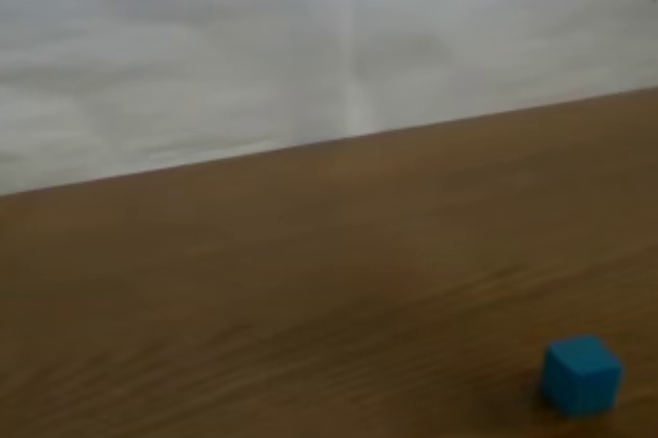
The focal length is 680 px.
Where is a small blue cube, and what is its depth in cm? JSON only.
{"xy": [581, 368], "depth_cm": 32.8}
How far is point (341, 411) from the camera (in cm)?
34.9
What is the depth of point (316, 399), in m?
0.36
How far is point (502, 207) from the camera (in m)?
0.53
